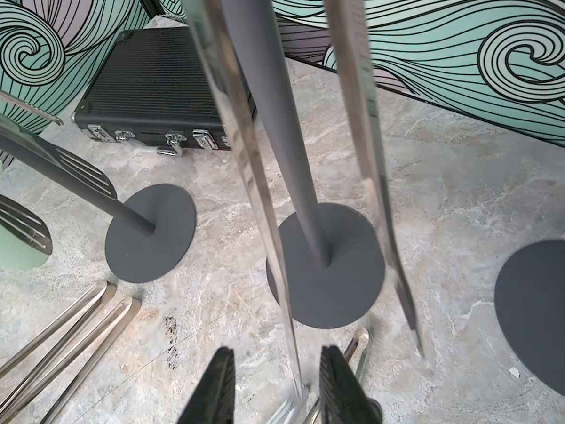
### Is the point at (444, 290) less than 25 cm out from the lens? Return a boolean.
False

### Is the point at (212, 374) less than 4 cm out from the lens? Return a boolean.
False

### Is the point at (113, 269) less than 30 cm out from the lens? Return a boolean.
False

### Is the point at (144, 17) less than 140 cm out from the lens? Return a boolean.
True

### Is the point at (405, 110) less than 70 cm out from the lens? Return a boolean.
True

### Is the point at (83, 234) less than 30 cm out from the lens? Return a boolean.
False

